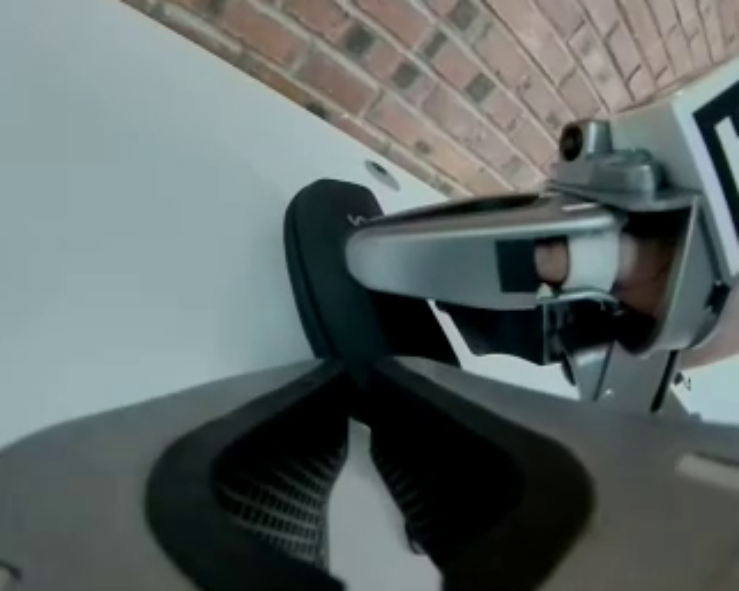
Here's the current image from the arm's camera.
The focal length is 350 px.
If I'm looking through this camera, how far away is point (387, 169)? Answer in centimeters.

Around 46.1 centimeters.

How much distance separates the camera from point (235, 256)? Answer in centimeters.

Around 20.4 centimeters.

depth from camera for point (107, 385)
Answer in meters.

It's about 0.121 meters away.

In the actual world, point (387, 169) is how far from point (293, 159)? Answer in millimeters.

Roughly 186 millimeters.

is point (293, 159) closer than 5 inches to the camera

No.

